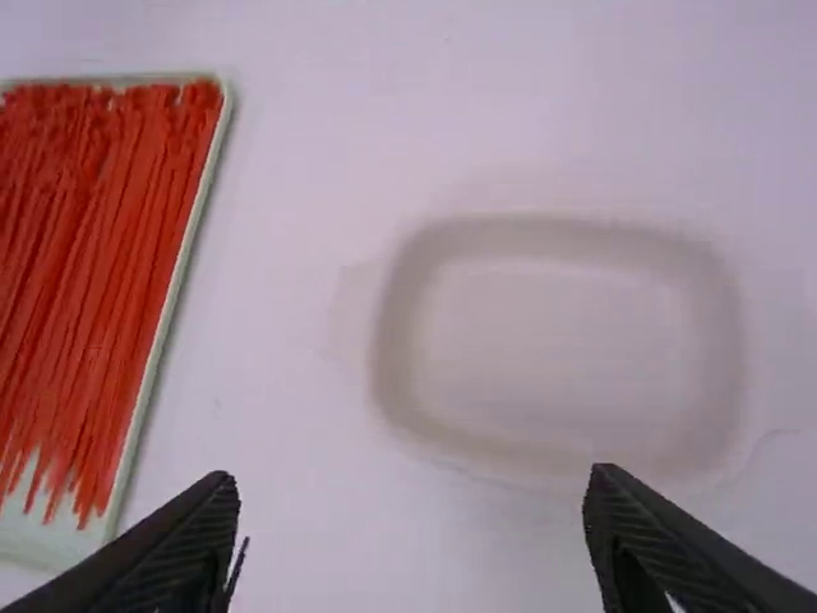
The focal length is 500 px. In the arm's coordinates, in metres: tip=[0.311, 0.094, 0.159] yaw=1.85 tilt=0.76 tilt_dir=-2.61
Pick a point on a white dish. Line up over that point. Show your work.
White dish: at (555, 346)
Where the gripper would land: (498, 469)
Gap right in the picture ≈ 0.036 m
Gap up in the picture ≈ 0.069 m
Picture right, in the arm's axes = (cos(yaw), sin(yaw)) = (cos(1.85), sin(1.85)) = (-0.276, 0.961)
Picture up, in the arm's axes = (-sin(yaw), cos(yaw)) = (-0.961, -0.276)
Move = gap right × picture right + gap up × picture up = 0.036 × (-0.276, 0.961) + 0.069 × (-0.961, -0.276) = (-0.076, 0.016) m
Target = tip + move = (0.311, 0.094) + (-0.076, 0.016) = (0.235, 0.110) m
Distance to move = √((-0.076)² + 0.016²) = 0.078 m
Lined up before moving (within 0.02 m)? 0.078 ≥ 0.02, so no
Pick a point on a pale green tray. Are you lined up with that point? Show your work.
Pale green tray: at (72, 542)
Where the gripper would land: (498, 469)
Gap right in the picture ≈ -0.277 m
Gap up in the picture ≈ -0.047 m
Picture right, in the arm's axes = (cos(yaw), sin(yaw)) = (cos(1.85), sin(1.85)) = (-0.276, 0.961)
Picture up, in the arm's axes = (-sin(yaw), cos(yaw)) = (-0.961, -0.276)
Move = gap right × picture right + gap up × picture up = -0.277 × (-0.276, 0.961) + (-0.047) × (-0.961, -0.276) = (0.122, -0.253) m
Target = tip + move = (0.311, 0.094) + (0.122, -0.253) = (0.433, -0.159) m
Distance to move = √(0.122² + (-0.253)²) = 0.281 m
Lined up (within 0.02 m)? 0.281 ≥ 0.02, so no
